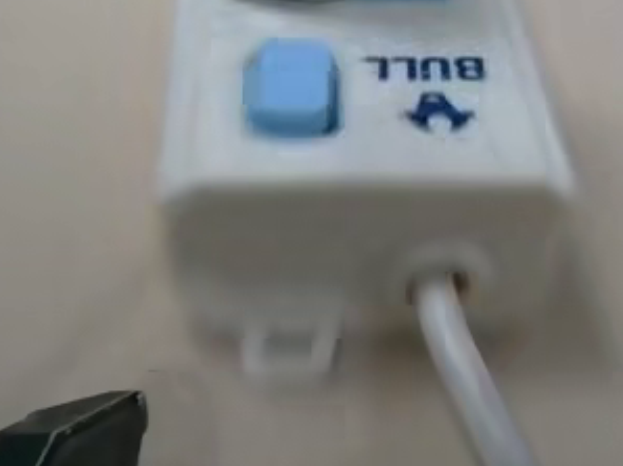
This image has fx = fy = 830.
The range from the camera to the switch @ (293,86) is 11 centimeters.
